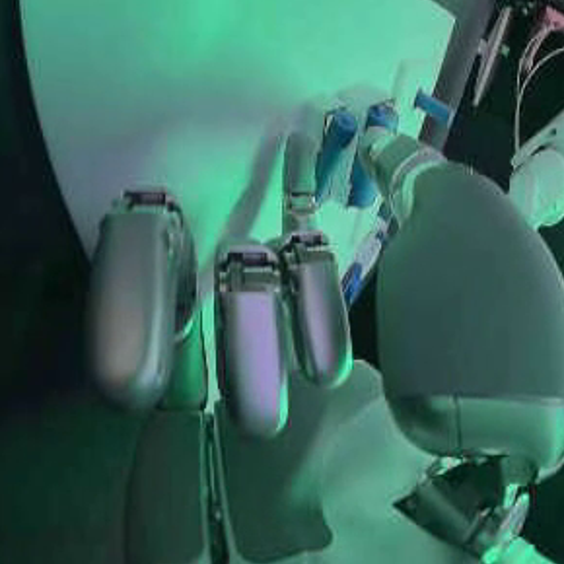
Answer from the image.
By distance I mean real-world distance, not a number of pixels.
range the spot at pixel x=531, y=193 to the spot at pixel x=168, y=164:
41.4 centimeters.
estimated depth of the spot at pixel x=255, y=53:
8.6 centimeters.
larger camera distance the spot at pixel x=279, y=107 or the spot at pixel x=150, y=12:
The spot at pixel x=279, y=107.
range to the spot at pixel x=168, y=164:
8.9 centimeters.
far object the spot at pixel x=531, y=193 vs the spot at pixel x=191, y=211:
The spot at pixel x=531, y=193.
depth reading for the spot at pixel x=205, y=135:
9.3 centimeters.
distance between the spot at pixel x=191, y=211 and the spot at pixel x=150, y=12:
6.4 centimeters.
